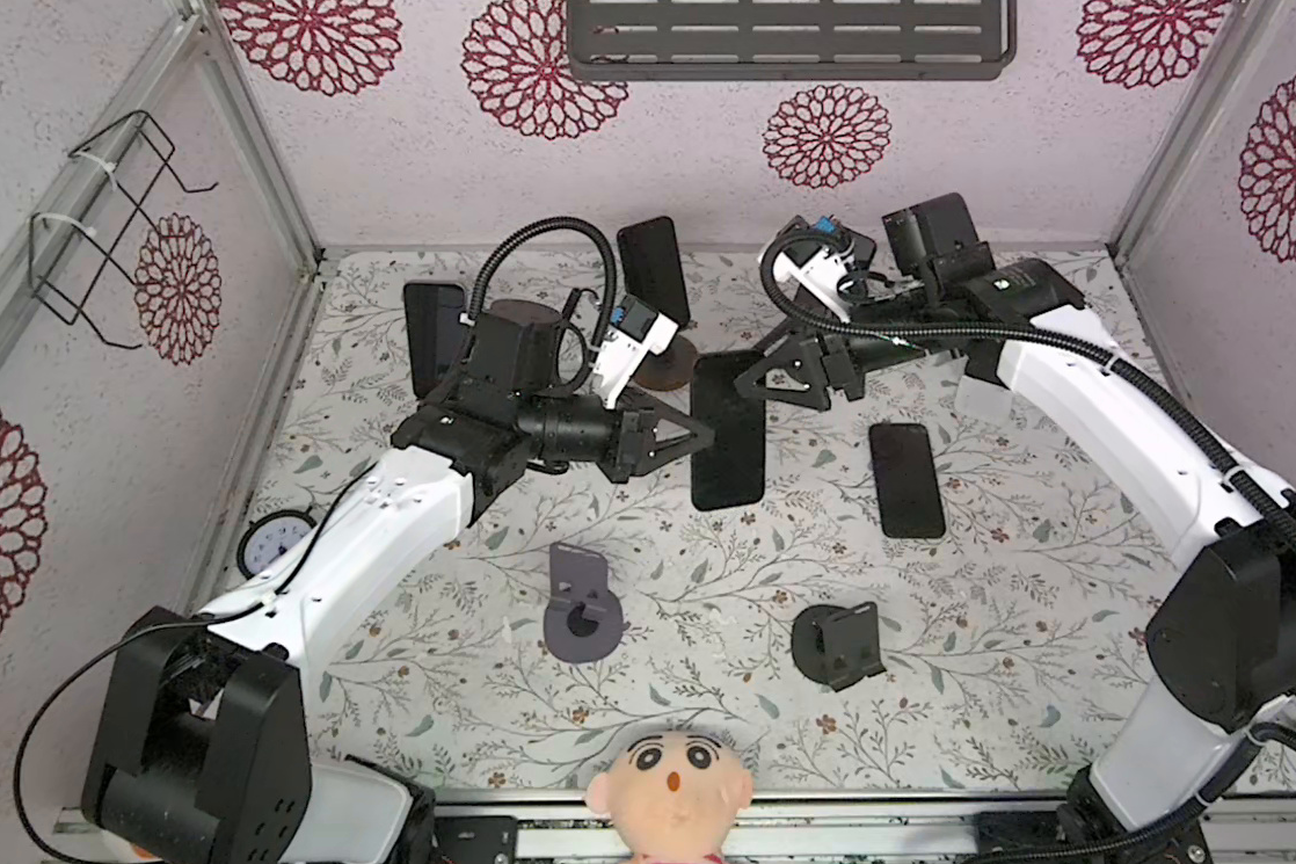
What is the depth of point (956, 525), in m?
0.968
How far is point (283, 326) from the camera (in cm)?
122.3
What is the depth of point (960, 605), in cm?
91.0
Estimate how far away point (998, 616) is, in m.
0.902
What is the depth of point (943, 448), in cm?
103.7
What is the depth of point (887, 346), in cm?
69.1
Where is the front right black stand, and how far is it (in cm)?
(828, 632), 80.3 cm
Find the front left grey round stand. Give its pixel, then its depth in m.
(583, 618), 0.846 m
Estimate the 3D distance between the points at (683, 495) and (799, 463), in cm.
14.4
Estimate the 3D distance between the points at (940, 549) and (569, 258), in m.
0.633
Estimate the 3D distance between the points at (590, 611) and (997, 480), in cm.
49.4
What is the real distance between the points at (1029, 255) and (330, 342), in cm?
97.8
